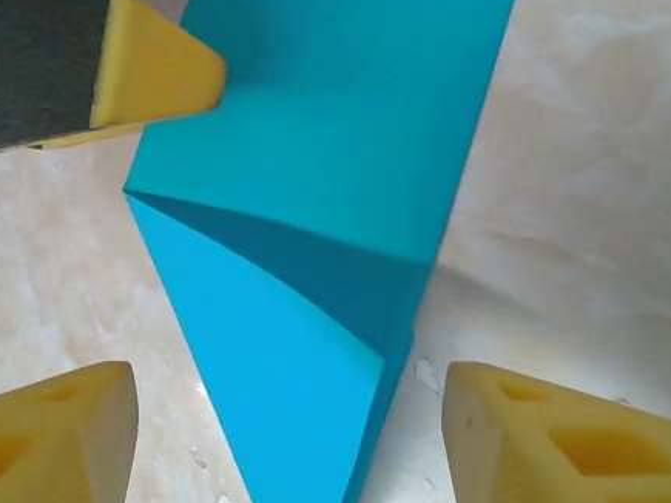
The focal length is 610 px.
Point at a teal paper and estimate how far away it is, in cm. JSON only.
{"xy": [292, 207], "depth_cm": 19.8}
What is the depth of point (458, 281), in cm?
17.4
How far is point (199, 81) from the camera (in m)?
0.164
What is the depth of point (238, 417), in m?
0.181
